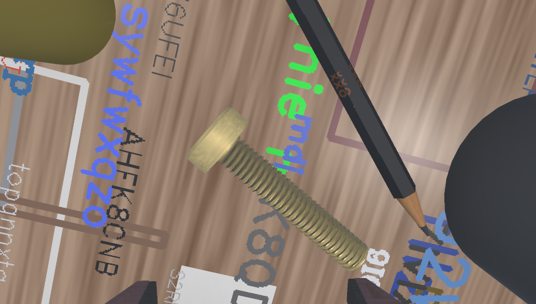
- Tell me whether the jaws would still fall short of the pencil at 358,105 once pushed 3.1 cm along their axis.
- No.
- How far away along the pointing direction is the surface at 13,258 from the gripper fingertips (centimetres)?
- Approximately 1.7 cm.
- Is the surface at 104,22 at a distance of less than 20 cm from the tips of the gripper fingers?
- Yes.
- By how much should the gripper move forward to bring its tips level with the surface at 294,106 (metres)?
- Approximately 0.021 m.
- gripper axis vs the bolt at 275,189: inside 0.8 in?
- No.
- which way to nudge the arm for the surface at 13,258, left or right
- Left.
